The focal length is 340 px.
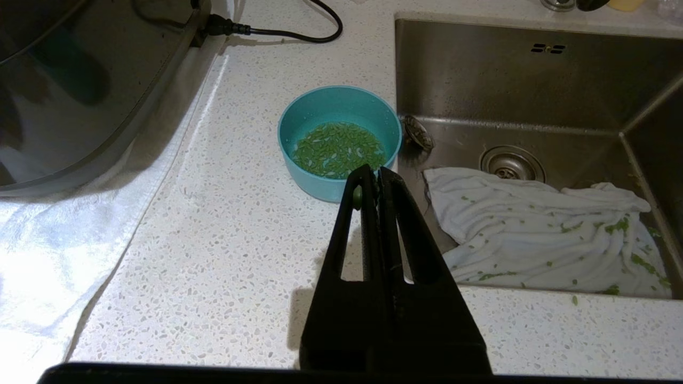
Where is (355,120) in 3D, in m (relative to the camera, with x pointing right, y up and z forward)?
(0.011, 0.067, 0.330)

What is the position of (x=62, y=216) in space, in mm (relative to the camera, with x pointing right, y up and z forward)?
(-245, -24, 296)

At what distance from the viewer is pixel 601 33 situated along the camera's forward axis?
0.49 meters

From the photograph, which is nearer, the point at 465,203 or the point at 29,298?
the point at 29,298

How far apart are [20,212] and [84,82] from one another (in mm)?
164

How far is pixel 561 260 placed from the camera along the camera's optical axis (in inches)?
19.79

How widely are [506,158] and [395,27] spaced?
298mm

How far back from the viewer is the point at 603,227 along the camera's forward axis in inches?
21.07

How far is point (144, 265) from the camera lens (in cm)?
28.1

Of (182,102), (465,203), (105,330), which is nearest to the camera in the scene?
(105,330)

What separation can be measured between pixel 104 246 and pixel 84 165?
0.09 meters

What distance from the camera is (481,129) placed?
0.62 meters

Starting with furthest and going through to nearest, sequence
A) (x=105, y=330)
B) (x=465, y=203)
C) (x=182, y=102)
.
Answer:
(x=465, y=203), (x=182, y=102), (x=105, y=330)

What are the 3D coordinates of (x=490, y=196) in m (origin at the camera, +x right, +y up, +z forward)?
(0.232, -0.010, 0.538)

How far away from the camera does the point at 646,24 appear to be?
487 millimetres

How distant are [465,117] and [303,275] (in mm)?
464

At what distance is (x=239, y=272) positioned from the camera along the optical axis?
28.1 cm

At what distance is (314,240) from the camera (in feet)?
0.98

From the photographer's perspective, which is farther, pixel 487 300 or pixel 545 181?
pixel 545 181

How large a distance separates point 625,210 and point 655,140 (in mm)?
143

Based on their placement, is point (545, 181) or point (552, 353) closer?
point (552, 353)

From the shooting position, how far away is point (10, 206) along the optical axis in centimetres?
29.7

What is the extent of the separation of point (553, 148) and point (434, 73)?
269 millimetres
